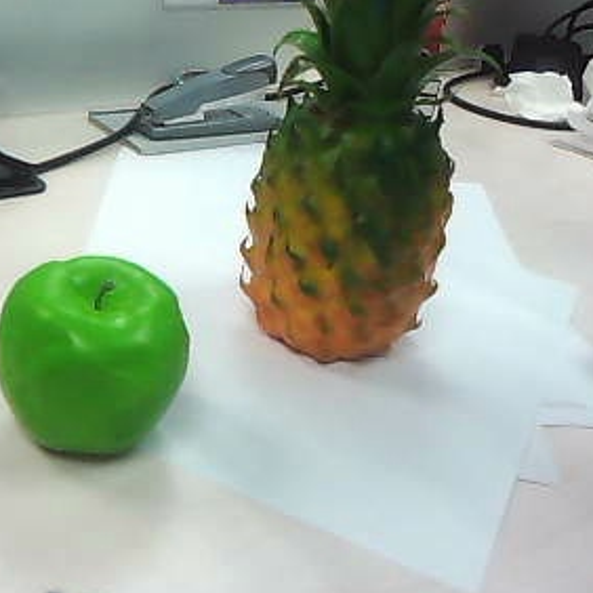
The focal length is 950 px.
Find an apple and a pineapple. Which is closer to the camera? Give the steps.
Apple: pixel (91, 335), depth ≈ 36.0 cm
Pineapple: pixel (352, 202), depth ≈ 42.9 cm
Compare the depths: 36.0 < 42.9
Closer to the camera: apple
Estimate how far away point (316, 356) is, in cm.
47.6
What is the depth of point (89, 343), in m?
0.359
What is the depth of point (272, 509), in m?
0.375
